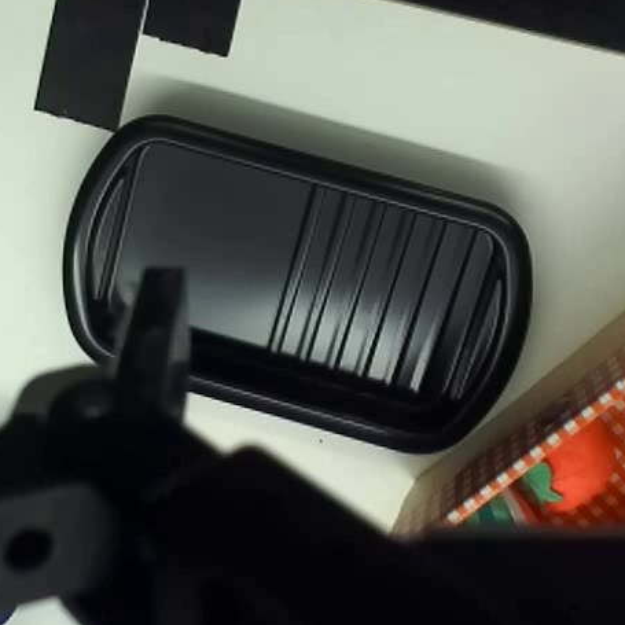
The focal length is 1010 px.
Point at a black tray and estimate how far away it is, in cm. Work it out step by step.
Position in the image: (356, 268)
Edges: (69, 223), (520, 348)
Span in pixels = sqrt((520 - 69)**2 + (348 - 223)**2) = 468 px
Physical span ~ 26.0 cm
Distance = focal length * physical span / span in pixels = 1010 * 26.0 / 468 = 56.1 cm
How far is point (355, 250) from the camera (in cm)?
57.7
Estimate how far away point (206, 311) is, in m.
0.60
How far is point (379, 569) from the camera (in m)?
0.08
